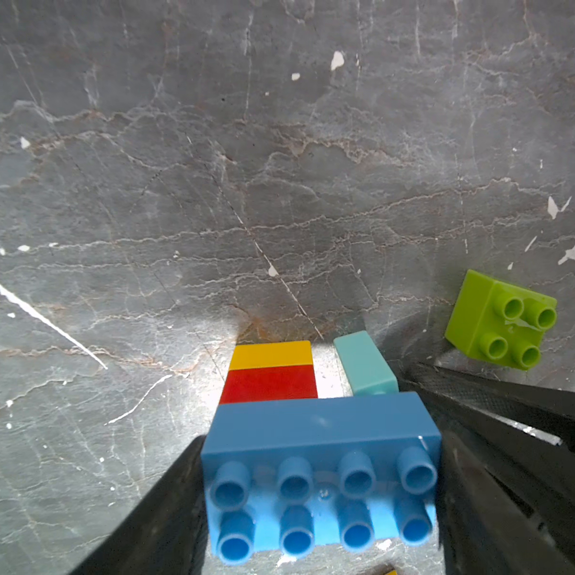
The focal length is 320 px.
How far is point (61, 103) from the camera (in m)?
0.11
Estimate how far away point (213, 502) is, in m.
0.08
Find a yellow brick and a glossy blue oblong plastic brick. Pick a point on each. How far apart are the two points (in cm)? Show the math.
Yellow brick: at (284, 354), depth: about 12.5 cm
Glossy blue oblong plastic brick: at (269, 436), depth: about 8.2 cm
Offset across the image: about 1.0 cm
Depth offset = 12.5 - 8.2 = 4.3 cm
Total distance = sqrt(offset across the image^2 + depth offset^2) = sqrt(1.0^2 + 4.3^2) = 4.4 cm
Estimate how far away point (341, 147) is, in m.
0.12
